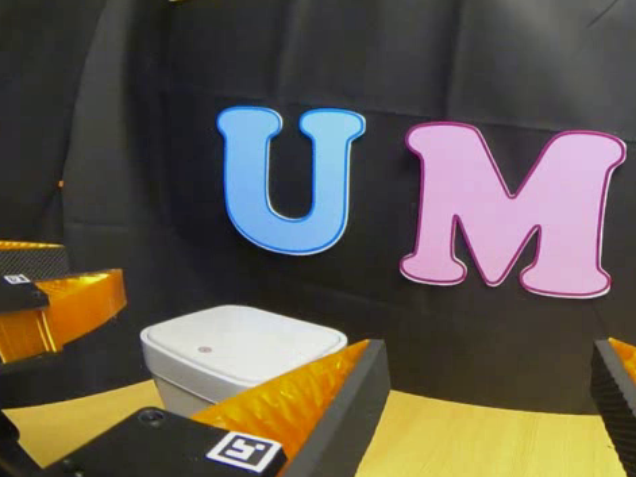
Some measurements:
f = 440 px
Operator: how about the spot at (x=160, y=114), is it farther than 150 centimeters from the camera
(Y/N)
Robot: N
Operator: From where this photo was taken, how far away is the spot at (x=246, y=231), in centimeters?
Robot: 85.5 centimeters
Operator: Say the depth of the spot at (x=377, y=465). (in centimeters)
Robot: 59.4 centimeters
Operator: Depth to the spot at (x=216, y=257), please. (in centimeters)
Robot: 89.3 centimeters
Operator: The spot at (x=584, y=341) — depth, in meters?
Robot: 0.617 meters
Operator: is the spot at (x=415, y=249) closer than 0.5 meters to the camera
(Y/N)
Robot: N
